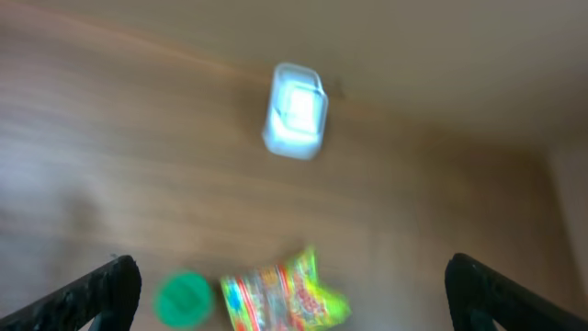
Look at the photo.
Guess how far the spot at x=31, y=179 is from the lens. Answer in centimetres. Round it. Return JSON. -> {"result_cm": 41}
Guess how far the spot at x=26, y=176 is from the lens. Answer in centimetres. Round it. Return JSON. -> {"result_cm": 41}
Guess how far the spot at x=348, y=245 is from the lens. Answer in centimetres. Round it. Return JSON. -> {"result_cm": 53}
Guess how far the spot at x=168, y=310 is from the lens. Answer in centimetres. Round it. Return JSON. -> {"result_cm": 41}
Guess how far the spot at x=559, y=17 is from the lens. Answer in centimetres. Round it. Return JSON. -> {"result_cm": 49}
